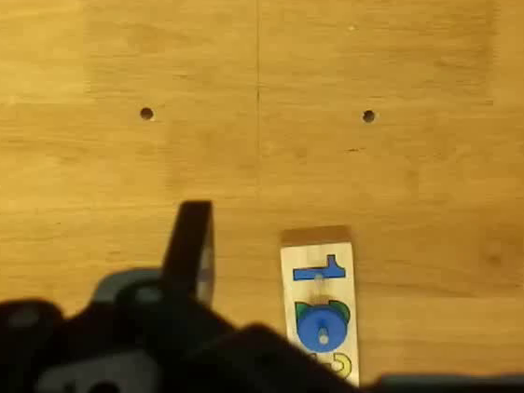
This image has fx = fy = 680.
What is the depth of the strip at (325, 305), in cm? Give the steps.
Actual size ≈ 5.5 cm
Edge pixels: (283, 308), (356, 303)
Apparent size = √((356 − 283)² + (308 − 303)²) = 73 px
Distance from the camera = focal length × actual size ÷ apparent size = 680 × 5.5 ÷ 73 = 51.2 cm
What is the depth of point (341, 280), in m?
0.52
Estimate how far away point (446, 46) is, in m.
0.48
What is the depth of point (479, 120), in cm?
49.4
